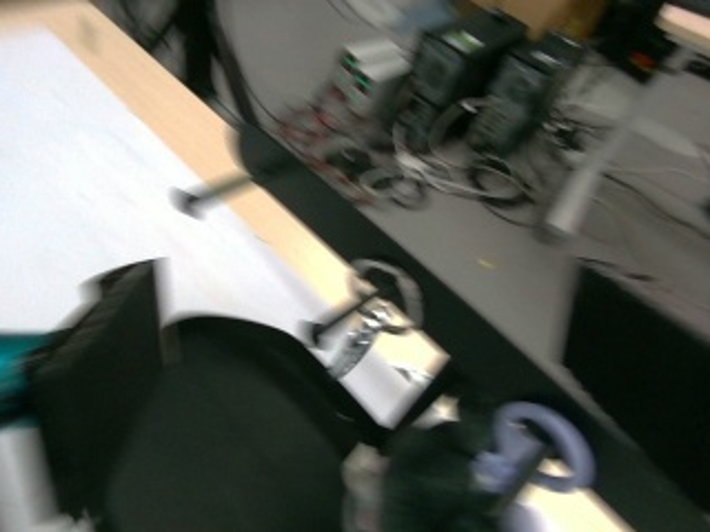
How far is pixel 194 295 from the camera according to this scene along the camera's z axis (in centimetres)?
35.0

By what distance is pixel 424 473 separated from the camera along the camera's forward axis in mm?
189

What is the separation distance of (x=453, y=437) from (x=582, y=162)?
182.9 cm

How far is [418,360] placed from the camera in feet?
1.261

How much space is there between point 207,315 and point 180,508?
0.114m

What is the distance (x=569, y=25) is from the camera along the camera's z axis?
2278mm

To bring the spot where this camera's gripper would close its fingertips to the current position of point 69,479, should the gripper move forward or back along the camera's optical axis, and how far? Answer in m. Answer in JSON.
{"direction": "back", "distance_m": 0.055}

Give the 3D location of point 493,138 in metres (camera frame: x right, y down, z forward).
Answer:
(0.472, -0.439, 1.702)

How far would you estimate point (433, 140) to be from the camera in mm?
1655

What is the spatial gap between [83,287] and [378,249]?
26.2 centimetres

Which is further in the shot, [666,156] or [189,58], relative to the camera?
[666,156]

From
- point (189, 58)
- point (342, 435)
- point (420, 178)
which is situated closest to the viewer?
point (342, 435)

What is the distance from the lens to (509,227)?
1578mm

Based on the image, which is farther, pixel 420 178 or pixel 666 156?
pixel 666 156

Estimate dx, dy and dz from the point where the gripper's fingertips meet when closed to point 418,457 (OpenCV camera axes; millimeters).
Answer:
(26, 70, 82)

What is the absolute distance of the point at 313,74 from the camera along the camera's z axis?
1.901 metres

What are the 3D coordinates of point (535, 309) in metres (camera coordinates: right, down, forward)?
(0.498, 0.120, 1.387)

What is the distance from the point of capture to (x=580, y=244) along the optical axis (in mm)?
1608

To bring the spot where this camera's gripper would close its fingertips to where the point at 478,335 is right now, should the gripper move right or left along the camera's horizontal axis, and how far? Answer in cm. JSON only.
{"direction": "right", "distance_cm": 3.9}

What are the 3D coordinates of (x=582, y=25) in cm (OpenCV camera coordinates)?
(105.6, -112.6, 233.9)

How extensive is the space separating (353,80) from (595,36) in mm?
1396

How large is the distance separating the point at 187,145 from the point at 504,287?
1.124 meters

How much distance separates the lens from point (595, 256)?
159.3 centimetres

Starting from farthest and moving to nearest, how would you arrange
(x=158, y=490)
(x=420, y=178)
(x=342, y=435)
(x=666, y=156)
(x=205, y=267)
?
1. (x=666, y=156)
2. (x=420, y=178)
3. (x=205, y=267)
4. (x=342, y=435)
5. (x=158, y=490)

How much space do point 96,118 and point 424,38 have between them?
1.238m

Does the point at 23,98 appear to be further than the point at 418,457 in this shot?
Yes

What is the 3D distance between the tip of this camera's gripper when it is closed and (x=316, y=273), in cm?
29.9
